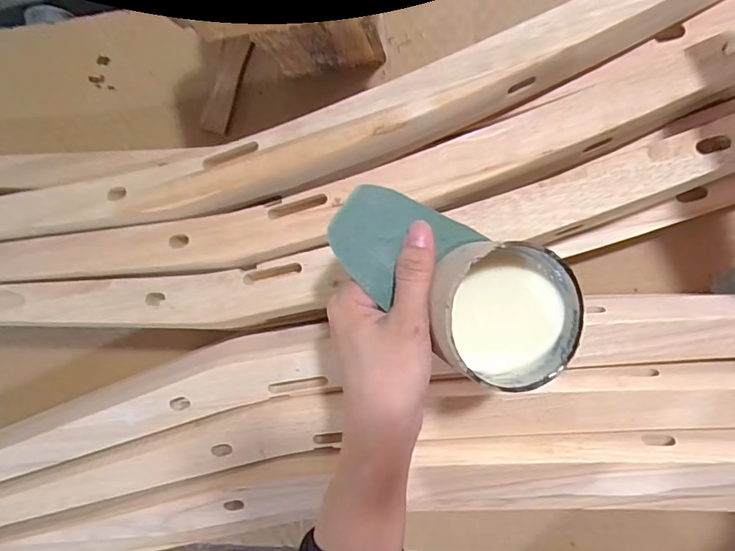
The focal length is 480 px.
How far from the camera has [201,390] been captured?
41.3 centimetres

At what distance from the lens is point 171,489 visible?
428 millimetres

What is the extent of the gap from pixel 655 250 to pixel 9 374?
707 millimetres

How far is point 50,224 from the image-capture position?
1.397 ft

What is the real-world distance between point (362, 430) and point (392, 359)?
0.138 feet

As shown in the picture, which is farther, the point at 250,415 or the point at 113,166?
the point at 113,166

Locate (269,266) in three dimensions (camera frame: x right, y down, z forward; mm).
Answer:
(-83, -8, 404)

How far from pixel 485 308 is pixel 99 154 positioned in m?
0.40

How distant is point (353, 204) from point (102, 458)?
1.151 ft

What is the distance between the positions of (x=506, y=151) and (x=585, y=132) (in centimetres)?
5.9

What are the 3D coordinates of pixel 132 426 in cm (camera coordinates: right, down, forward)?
(-21.1, 13.5, 43.1)

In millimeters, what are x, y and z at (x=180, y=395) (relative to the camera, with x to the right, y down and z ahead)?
(-162, 103, 417)

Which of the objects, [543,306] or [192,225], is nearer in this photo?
[543,306]

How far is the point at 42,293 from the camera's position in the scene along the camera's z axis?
42.5 centimetres

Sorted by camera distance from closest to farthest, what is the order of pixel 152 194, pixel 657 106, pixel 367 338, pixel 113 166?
pixel 367 338, pixel 657 106, pixel 152 194, pixel 113 166

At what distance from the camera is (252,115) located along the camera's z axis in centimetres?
49.1

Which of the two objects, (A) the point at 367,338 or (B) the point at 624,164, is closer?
(A) the point at 367,338

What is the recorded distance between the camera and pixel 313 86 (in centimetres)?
48.6

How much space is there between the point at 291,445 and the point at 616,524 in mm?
326

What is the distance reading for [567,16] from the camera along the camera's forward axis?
14.58 inches

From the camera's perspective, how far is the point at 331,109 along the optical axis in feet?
1.28

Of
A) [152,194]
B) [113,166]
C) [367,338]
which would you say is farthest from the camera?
[113,166]

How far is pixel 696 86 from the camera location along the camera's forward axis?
1.161 ft
